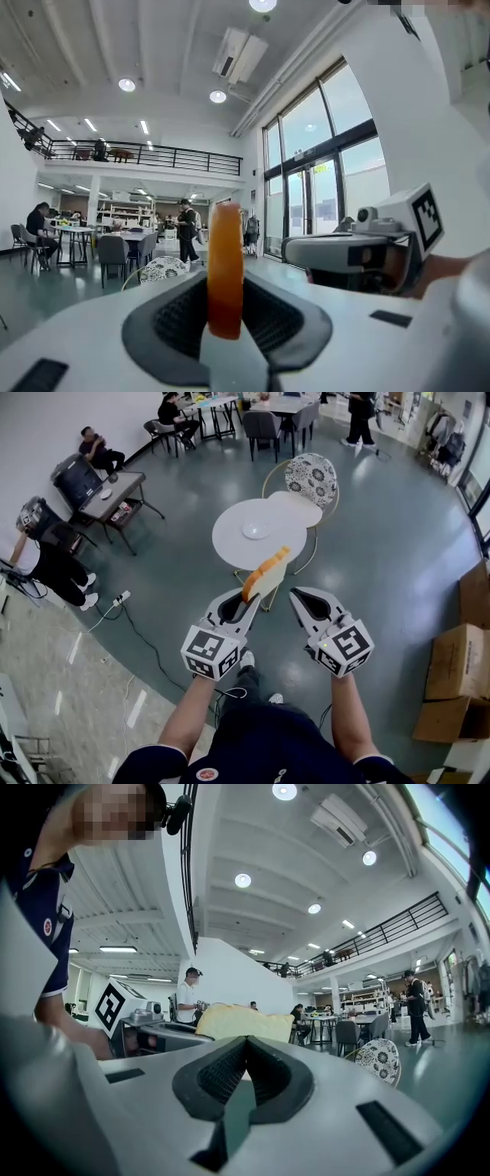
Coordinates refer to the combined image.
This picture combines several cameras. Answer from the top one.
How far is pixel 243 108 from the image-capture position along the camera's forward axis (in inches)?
208.38

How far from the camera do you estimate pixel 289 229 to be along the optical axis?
12.434 feet

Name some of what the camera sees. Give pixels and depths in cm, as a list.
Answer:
- bread [226, 267]: 8.6 cm

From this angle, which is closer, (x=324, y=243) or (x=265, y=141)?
(x=324, y=243)

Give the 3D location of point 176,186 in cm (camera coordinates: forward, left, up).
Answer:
(525.1, 250.5, 34.7)

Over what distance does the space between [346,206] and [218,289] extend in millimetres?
3101

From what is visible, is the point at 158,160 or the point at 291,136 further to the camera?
the point at 158,160

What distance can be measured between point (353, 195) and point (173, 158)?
5071mm

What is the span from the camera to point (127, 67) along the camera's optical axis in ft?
10.27

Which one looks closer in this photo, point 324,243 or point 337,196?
point 324,243

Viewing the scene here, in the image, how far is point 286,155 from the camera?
4.15m

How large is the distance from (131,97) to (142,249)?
542.7 centimetres

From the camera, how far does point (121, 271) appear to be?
197.5 cm

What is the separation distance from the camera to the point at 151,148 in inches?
180.28

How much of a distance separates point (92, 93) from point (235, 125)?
5.73 metres

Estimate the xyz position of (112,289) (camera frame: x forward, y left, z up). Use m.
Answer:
(1.436, 1.815, -1.352)

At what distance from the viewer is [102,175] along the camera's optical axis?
142.62 inches

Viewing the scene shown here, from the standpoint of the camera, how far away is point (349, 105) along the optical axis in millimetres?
2477
